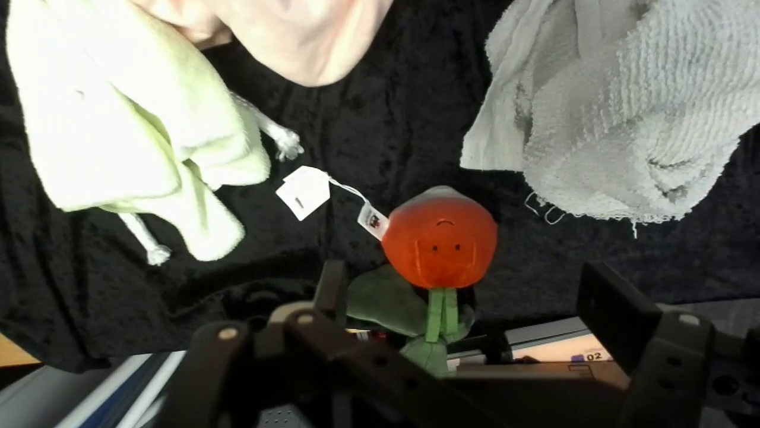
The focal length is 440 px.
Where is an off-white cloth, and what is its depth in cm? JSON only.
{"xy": [143, 131], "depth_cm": 29.8}
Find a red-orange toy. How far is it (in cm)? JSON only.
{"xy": [439, 238], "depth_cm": 29.0}
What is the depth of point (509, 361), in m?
0.86
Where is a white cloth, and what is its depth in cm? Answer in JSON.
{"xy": [621, 106], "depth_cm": 21.0}
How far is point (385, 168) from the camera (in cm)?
34.3
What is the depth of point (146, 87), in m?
0.26
